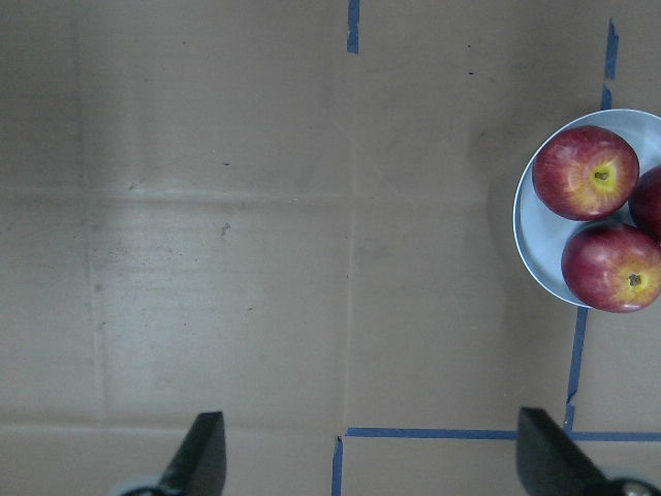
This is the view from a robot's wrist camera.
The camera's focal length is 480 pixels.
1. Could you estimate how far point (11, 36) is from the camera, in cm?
42.6 cm
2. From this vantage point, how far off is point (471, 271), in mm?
467 mm
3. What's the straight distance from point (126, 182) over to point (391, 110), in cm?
25.6 cm
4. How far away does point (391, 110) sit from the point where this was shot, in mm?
440 mm
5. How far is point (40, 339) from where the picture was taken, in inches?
18.7 in
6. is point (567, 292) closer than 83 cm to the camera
Yep
